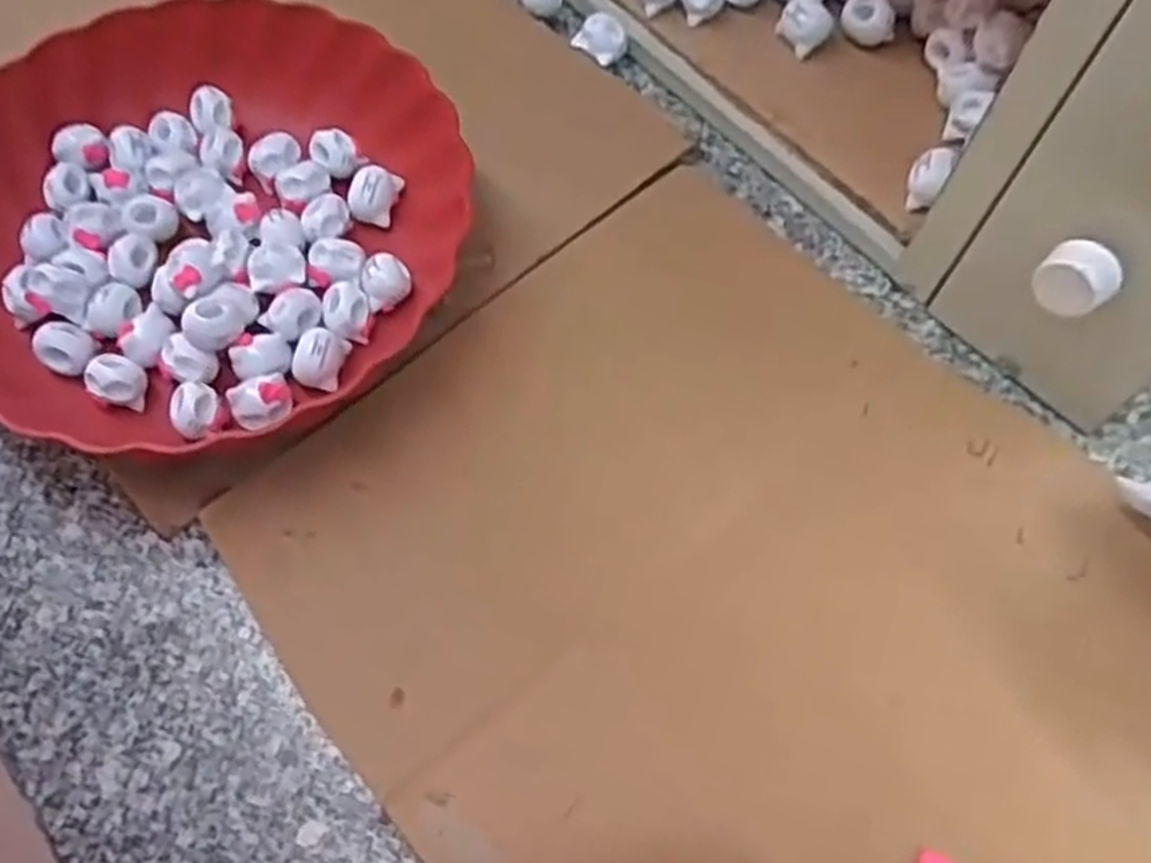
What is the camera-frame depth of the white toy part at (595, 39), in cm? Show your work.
Edge pixels: (582, 23), (626, 54)
True size across the line of sight: about 2.8 cm
Size in the image = sqrt((626 - 582)^2 + (54 - 23)^2) = 54 px
Focal length: about 920 px
Depth = focal length * true size / size in the image = 920 * 2.8 / 54 = 47.7 cm
